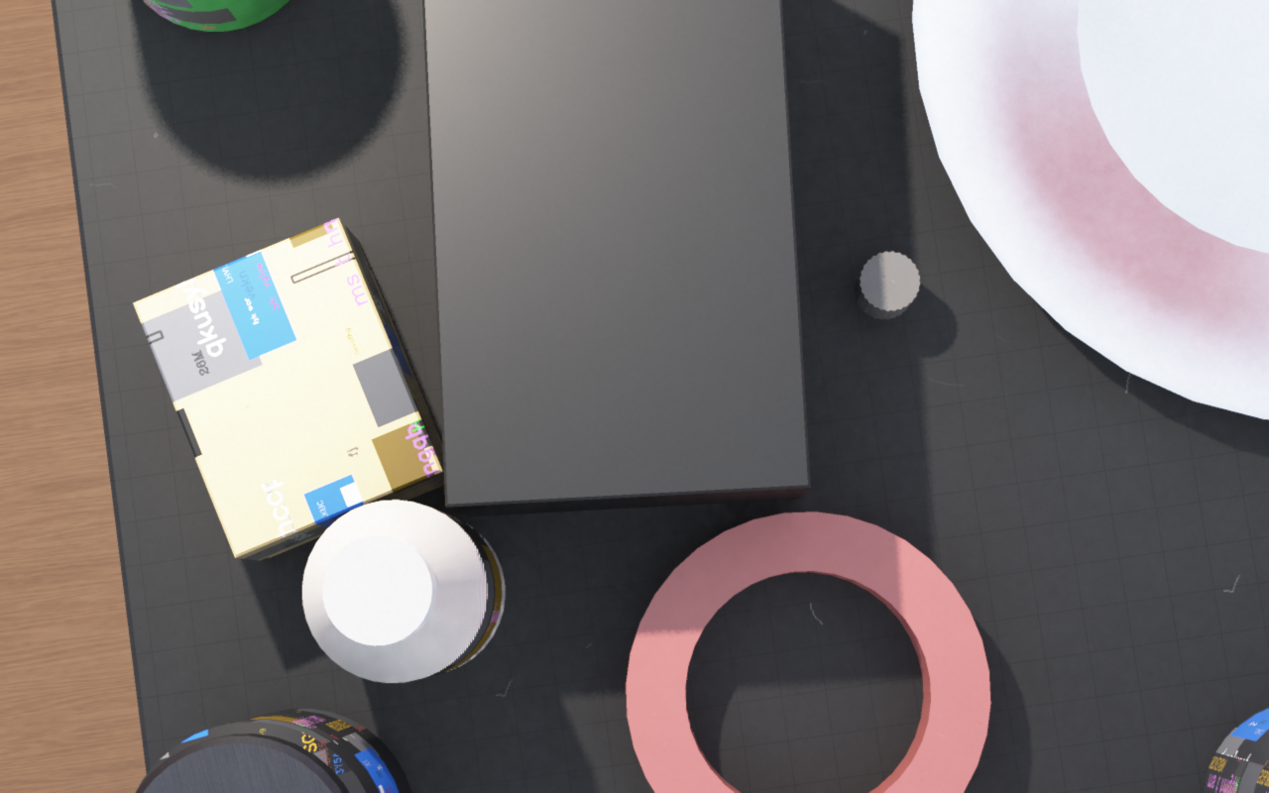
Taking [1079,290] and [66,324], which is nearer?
[1079,290]

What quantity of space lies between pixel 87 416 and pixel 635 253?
3.054 ft

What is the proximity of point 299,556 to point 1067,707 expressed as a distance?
0.25 meters

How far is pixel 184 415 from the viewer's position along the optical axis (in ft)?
2.41

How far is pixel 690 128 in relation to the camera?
2.333 feet

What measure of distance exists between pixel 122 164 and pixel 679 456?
0.22 metres

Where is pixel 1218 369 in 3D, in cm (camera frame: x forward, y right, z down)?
(75.9, 18.3, -0.9)

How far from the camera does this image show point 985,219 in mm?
761

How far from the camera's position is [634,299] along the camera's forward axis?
707mm

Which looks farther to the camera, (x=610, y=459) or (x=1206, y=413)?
(x=1206, y=413)

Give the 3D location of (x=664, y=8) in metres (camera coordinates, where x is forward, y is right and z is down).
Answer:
(0.714, 0.009, -0.115)

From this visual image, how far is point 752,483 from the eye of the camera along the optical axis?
0.70 metres

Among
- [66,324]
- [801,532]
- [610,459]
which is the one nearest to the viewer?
[610,459]

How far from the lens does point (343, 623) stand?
66.0 cm

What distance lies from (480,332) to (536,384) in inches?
0.89

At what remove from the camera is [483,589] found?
69.5 centimetres

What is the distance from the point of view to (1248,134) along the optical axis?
78.0cm
